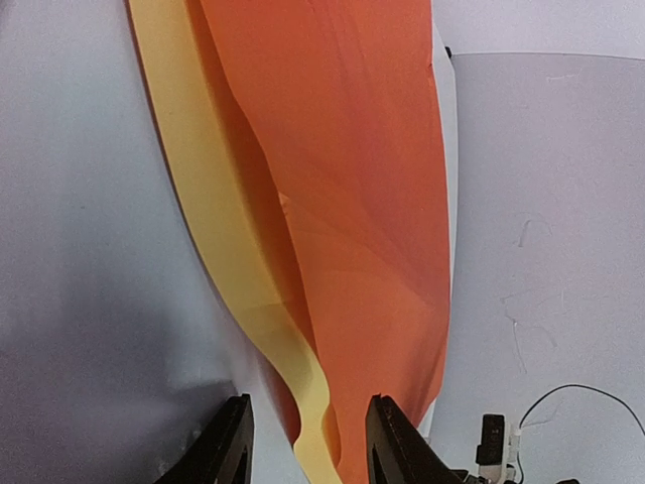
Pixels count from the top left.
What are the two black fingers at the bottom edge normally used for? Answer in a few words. gripping and holding objects
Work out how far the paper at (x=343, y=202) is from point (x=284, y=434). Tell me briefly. Just about 9.1cm.
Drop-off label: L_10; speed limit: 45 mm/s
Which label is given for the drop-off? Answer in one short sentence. The drop-off label is L_10.
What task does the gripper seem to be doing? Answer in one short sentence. The gripper seems to be reaching for or handling the thin, flexible sheets in front of it.
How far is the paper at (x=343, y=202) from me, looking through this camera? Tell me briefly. It's about 12.9cm away.
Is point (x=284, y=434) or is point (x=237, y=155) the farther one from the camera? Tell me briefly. Point (x=284, y=434) is farther.
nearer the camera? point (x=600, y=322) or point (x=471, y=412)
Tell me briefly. Point (x=600, y=322), I think.
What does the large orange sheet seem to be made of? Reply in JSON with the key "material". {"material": "paper"}
